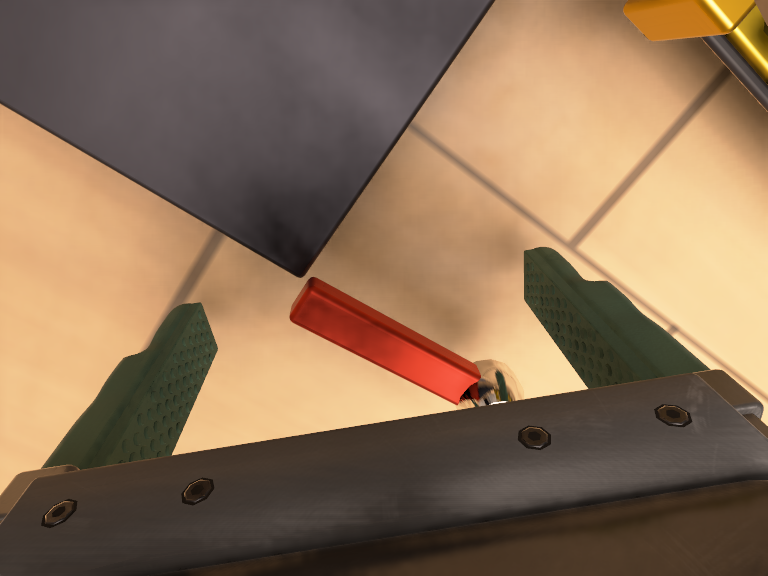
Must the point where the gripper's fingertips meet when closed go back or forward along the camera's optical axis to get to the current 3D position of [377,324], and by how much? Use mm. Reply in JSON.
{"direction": "back", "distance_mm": 21}

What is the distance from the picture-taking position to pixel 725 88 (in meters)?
0.162

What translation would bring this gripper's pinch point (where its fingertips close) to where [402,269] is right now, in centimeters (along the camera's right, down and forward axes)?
(1.3, -1.2, 1.6)

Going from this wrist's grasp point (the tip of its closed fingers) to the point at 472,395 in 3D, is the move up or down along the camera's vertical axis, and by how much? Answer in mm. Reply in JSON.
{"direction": "down", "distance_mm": 31}

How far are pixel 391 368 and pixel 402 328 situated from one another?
1.3cm

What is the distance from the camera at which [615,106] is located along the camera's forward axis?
161 mm

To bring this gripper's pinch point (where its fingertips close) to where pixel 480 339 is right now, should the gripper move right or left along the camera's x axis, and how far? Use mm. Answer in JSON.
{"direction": "right", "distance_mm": 47}

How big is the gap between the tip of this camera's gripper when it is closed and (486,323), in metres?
0.058

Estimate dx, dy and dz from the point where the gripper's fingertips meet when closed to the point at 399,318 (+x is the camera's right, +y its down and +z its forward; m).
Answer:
(0.012, 0.008, 0.025)

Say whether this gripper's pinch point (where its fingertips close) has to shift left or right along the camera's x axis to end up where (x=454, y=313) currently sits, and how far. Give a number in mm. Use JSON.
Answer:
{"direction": "right", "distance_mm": 35}

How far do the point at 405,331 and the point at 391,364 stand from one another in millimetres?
11

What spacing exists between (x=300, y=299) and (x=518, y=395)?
7.8 centimetres

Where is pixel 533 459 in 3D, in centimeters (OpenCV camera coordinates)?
(2.1, 2.4, 6.5)

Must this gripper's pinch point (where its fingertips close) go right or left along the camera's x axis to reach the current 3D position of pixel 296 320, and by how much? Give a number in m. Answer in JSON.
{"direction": "left", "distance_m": 0.020}

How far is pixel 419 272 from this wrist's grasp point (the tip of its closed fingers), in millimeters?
29

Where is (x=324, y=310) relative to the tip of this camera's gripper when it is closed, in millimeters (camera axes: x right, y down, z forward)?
(-12, 2, -25)

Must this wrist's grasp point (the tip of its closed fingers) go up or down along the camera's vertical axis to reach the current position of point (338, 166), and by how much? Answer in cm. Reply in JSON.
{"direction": "up", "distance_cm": 4.0}

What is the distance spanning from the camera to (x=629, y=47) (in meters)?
0.154

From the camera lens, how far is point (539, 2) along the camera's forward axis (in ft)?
0.479

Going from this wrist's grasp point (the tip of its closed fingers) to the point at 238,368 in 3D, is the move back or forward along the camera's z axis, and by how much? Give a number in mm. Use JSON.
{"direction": "forward", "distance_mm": 29}
